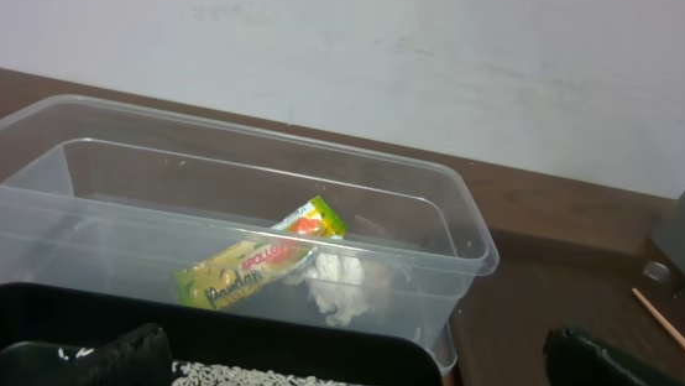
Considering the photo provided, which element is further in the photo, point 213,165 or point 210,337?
point 213,165

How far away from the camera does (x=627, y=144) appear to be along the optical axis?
1.991 ft

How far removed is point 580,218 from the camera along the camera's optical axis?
1.725 feet

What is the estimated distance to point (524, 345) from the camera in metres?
0.313

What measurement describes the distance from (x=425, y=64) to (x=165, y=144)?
371mm

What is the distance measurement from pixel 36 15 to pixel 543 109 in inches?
27.85

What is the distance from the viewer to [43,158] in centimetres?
28.8

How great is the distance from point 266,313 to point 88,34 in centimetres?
50.9

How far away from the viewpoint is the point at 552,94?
1.875 ft

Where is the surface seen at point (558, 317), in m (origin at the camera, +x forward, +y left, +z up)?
(0.348, -0.194, -0.112)

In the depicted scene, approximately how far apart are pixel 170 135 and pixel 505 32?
444 millimetres

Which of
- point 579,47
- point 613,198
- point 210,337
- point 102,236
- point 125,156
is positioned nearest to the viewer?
point 102,236

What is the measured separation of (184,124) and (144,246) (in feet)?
0.409

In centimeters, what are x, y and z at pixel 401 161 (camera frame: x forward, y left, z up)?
(33.1, -4.9, 2.6)

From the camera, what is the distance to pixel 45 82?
1.853 ft

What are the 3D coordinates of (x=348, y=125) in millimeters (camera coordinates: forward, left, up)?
(603, -9, 100)

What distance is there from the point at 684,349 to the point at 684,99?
1.351 ft

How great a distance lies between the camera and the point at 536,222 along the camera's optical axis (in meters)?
0.496

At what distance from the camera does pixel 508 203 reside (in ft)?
1.718

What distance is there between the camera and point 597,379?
0.235 feet

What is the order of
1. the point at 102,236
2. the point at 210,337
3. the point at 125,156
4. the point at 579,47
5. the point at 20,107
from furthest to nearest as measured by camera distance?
1. the point at 579,47
2. the point at 20,107
3. the point at 125,156
4. the point at 210,337
5. the point at 102,236

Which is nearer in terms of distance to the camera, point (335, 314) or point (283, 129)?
point (335, 314)

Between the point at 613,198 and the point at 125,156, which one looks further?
the point at 613,198
